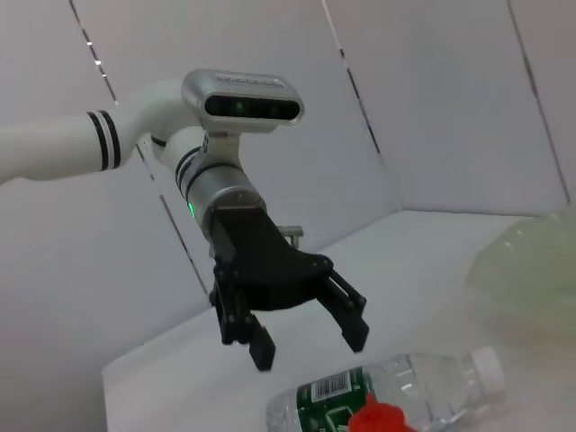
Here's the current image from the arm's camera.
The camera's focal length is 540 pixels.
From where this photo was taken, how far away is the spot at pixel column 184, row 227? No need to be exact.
93 centimetres
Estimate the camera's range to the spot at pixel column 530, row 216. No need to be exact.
76 centimetres
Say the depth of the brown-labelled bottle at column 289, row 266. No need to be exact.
not in the image
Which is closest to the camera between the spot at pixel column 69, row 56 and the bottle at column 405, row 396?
the bottle at column 405, row 396
